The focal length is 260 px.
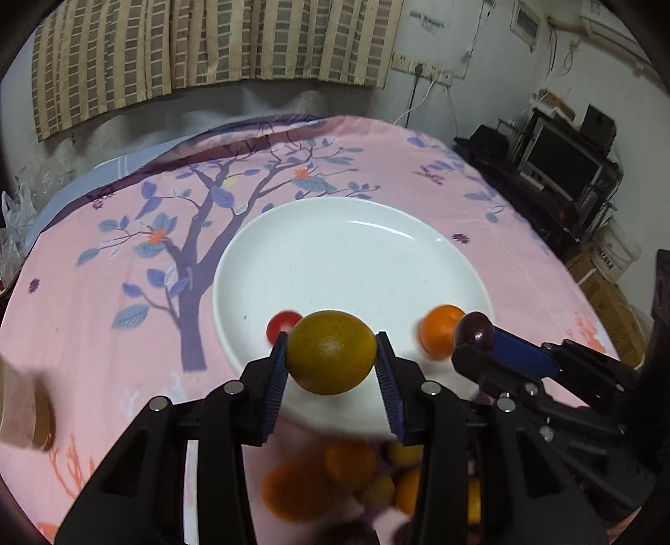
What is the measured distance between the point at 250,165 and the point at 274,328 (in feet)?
0.998

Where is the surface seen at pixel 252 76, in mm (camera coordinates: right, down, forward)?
(-265, -668, 641)

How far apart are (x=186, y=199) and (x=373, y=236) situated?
25.6 cm

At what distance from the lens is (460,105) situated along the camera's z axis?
0.962 meters

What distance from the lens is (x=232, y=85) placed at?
0.698 metres

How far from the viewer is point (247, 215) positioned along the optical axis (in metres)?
0.303

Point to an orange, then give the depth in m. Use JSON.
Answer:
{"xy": [440, 336], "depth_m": 0.189}

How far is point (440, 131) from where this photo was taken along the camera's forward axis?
1.049 meters

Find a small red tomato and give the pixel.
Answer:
[283, 325]

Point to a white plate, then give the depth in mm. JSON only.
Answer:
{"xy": [335, 252], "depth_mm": 272}

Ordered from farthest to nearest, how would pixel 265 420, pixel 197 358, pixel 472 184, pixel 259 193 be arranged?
pixel 472 184, pixel 259 193, pixel 197 358, pixel 265 420

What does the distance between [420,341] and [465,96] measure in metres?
1.329

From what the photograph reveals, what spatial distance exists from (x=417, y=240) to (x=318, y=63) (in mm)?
796

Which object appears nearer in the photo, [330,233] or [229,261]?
[229,261]

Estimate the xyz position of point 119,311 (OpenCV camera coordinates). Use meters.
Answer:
(-0.207, 0.034, 0.187)

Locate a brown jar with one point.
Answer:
(25, 415)

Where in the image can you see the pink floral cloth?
(105,294)

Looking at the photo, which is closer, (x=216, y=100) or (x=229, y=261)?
(x=229, y=261)

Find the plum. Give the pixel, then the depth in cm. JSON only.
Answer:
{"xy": [475, 331], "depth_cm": 12.2}

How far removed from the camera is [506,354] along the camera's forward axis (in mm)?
121

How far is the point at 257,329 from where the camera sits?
198mm

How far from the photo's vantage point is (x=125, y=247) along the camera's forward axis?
0.237 m

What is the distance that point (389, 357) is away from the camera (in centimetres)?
9.8
